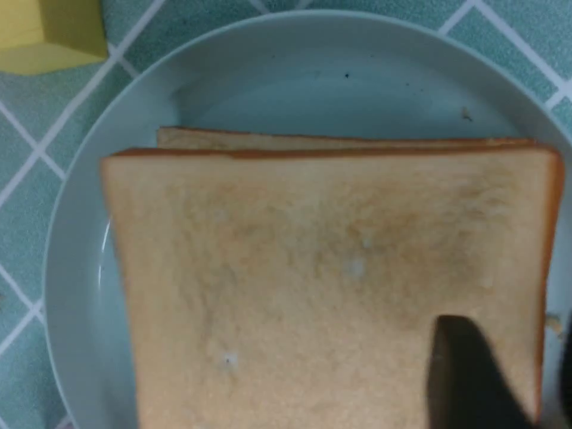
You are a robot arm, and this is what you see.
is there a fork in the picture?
no, there's no fork in view.

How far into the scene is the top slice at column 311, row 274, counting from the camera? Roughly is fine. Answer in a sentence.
It's 14 centimetres away.

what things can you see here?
there are stacked slices of bread on a round plate, a yellow object in the corner, a blurry dark gripper and a patterned surface with pale lines.

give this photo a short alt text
sliced bread stacked on a plate

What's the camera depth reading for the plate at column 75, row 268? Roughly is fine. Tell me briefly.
Maybe 20 centimetres.

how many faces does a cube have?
a cube has six faces.

